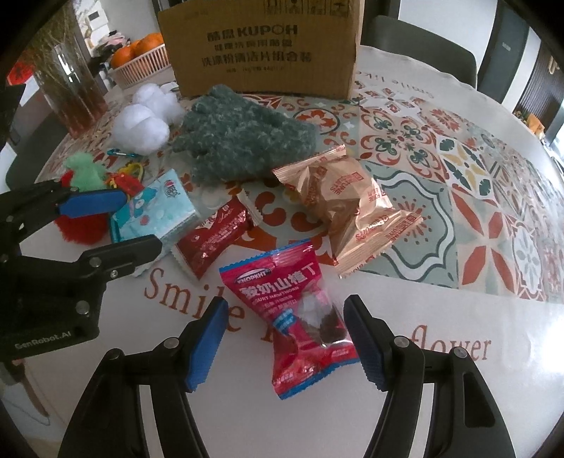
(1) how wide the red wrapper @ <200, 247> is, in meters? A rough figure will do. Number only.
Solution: 0.02
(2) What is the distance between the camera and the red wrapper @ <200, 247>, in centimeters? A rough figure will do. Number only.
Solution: 13
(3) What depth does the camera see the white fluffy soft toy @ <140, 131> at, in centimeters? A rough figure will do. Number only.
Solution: 15
